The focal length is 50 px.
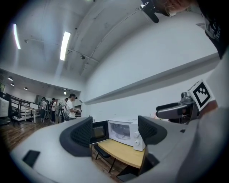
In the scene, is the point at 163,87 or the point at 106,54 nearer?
the point at 163,87

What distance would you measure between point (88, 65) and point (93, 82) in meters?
0.98

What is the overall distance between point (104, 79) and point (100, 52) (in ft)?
3.89

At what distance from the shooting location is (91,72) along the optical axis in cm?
269.5

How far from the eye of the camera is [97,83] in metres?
1.73

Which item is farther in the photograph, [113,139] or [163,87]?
[163,87]

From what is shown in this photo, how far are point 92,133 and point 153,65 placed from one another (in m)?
1.13

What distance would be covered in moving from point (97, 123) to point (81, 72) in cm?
315.1

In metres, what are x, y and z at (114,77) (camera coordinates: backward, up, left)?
(-1.180, 0.298, 0.023)

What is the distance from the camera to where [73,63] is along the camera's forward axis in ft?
7.08

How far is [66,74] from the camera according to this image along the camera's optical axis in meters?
2.33

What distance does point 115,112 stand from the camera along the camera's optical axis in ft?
3.78

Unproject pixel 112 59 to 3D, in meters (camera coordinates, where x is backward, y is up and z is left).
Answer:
(-1.391, 0.867, 0.069)

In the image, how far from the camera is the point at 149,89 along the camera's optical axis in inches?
29.92

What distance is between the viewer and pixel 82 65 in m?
2.39

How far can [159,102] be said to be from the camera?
62.8 cm

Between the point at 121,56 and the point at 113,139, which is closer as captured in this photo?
the point at 113,139
